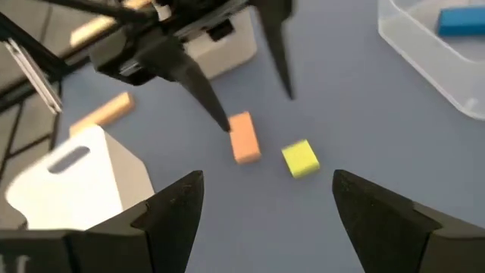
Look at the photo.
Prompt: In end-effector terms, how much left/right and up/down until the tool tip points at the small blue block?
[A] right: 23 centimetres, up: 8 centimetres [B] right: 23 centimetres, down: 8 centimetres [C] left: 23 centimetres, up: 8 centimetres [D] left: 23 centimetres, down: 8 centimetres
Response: [A]

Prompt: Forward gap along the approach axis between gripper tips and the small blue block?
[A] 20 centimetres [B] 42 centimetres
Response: [A]

